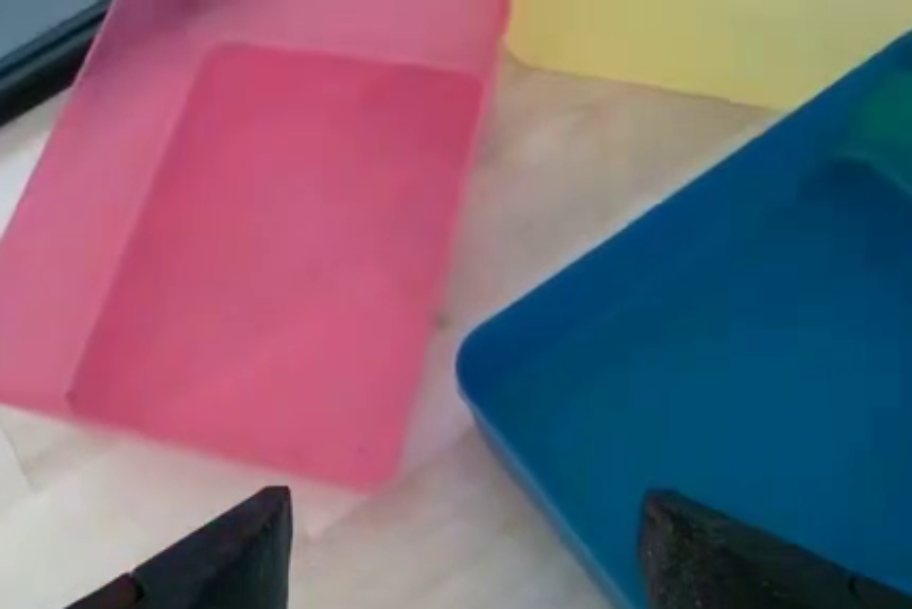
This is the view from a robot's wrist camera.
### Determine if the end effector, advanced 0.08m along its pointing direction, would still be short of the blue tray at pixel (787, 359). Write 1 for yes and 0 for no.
1

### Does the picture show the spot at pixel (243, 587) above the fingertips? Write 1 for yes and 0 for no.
0.

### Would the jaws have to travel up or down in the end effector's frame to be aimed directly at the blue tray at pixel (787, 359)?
Down.

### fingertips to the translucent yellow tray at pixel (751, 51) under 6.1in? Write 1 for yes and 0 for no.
0

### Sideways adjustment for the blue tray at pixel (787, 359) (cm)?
16.5cm right.

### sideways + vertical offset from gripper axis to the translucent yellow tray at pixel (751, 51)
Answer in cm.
15.6cm right / 9.5cm up.

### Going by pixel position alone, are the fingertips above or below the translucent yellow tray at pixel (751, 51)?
Below.

